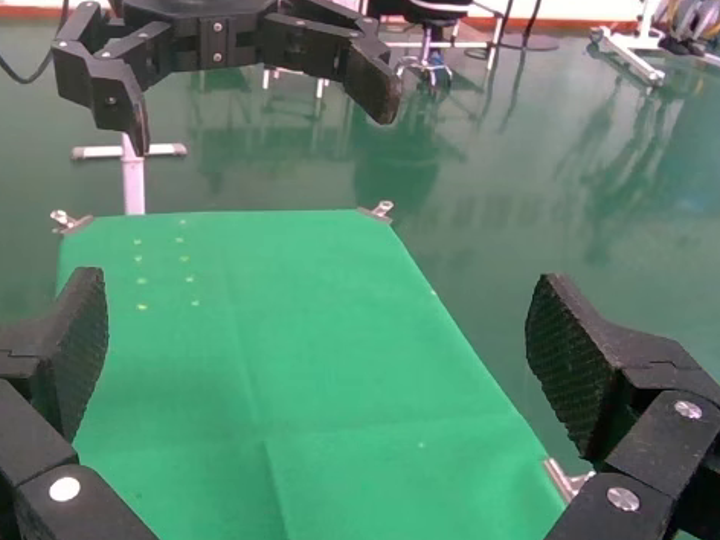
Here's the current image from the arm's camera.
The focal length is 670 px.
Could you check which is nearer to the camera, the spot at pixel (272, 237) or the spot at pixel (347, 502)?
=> The spot at pixel (347, 502)
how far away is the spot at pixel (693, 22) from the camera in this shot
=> 13.2 feet
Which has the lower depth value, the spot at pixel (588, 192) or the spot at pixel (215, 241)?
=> The spot at pixel (215, 241)
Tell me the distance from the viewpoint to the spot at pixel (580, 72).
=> 13.1 feet
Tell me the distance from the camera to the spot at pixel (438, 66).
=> 11.8 feet
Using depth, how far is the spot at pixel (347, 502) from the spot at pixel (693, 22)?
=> 13.7 feet
